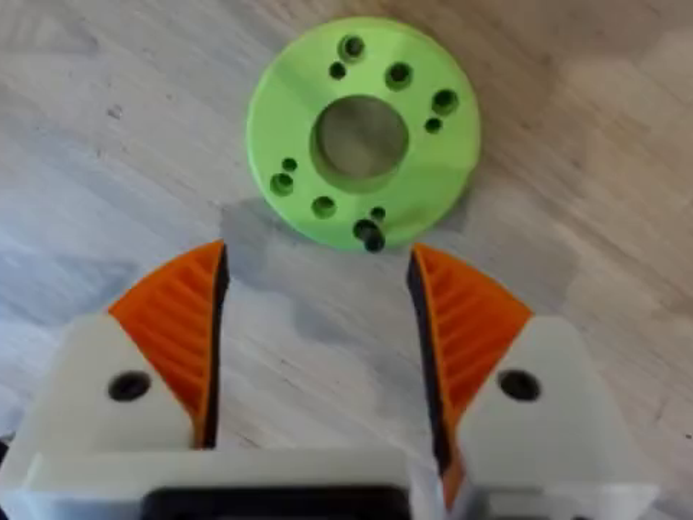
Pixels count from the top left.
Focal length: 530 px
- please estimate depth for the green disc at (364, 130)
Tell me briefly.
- The green disc at (364, 130) is at a depth of 217 millimeters.
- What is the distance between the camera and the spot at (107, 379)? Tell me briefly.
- The range from the camera to the spot at (107, 379) is 121 millimeters.
